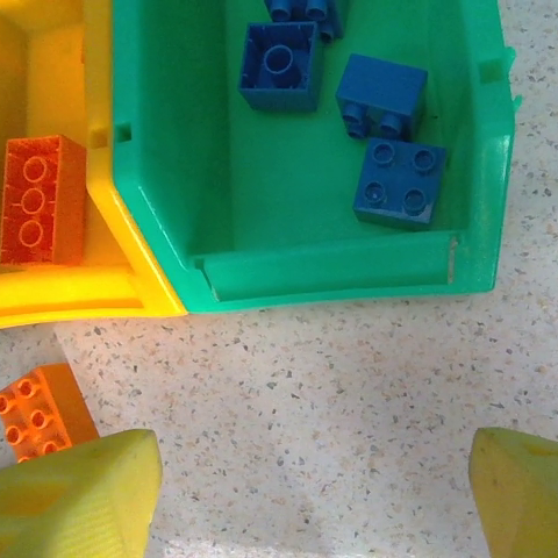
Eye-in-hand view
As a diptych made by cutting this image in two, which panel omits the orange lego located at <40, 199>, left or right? right
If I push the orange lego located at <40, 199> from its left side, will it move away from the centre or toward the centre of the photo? toward the centre
